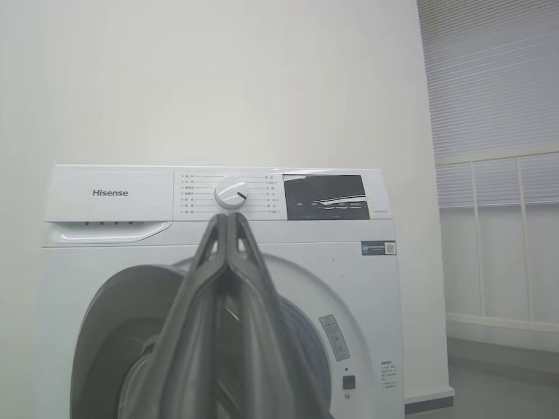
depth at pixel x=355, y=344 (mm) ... 524
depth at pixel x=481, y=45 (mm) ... 1787
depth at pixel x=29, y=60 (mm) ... 883
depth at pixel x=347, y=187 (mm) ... 543
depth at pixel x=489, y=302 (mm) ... 1739
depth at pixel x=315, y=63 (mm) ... 1209
